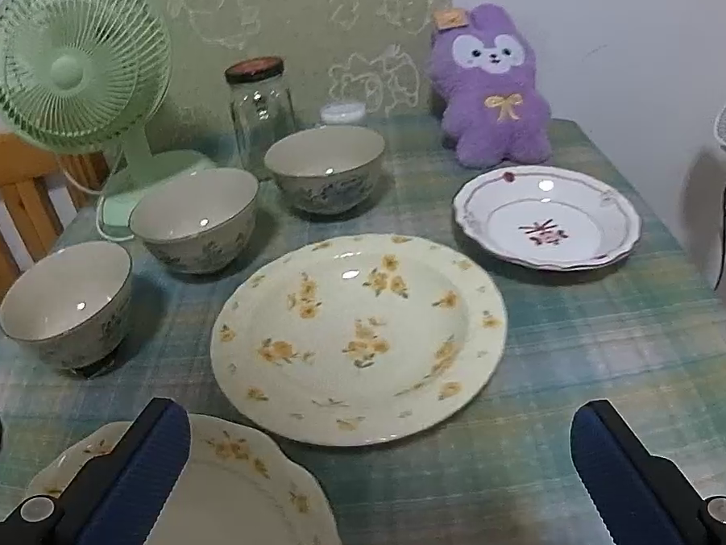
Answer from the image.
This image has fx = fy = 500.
> Suppose the left side of the image were blacked out. Would the scalloped cream plate seen at (541, 218) be hidden?
No.
> Because of the scalloped cream plate seen at (541, 218), which side of the frame is the risky lane, right or left?
Right.
